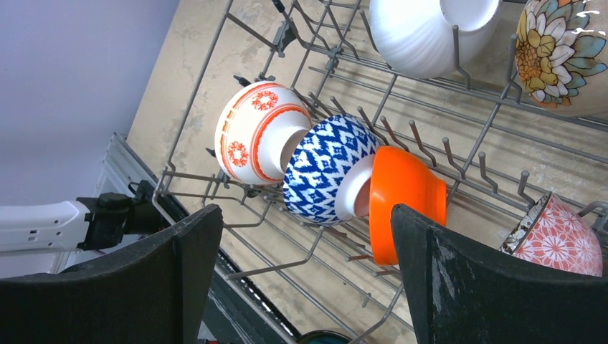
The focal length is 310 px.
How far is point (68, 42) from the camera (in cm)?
60.8
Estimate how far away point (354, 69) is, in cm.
41.4
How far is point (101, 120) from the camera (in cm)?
71.9
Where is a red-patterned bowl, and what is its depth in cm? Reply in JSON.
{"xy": [551, 240], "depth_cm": 17.4}
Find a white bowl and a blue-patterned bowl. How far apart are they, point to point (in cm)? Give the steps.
White bowl: pixel (410, 23), depth ≈ 25.3 cm
Blue-patterned bowl: pixel (328, 173), depth ≈ 26.4 cm
Gap across the image ≈ 14.0 cm
Depth gap = 26.4 - 25.3 = 1.1 cm
Total distance = √(gap across the image² + depth gap²) = √(14.0² + 1.1²) = 14.0 cm
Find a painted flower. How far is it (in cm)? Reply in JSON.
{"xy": [556, 53], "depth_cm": 20.0}
